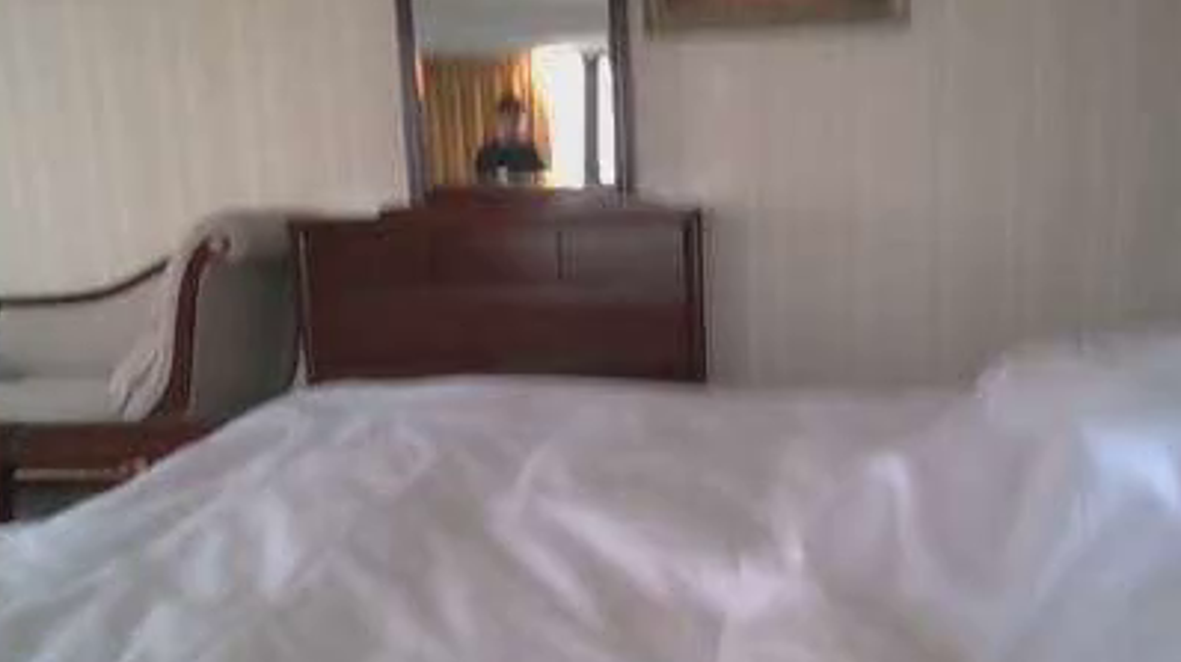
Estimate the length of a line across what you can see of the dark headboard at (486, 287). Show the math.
Actual size ≈ 112.7 cm
Endpoints: (301, 287), (701, 287)
Size in the image = 701 − 301 = 400 px
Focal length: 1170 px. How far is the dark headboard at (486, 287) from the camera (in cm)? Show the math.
Depth = focal length × actual size ÷ size in the image = 1170 × 112.7 ÷ 400 = 329.6 cm
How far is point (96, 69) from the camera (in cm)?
361.0
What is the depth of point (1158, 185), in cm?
354.1
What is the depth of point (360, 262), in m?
3.245
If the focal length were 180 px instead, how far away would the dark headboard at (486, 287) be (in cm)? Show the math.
Depth = focal length × actual size ÷ size in the image = 180 × 112.7 ÷ 400 = 50.7 cm
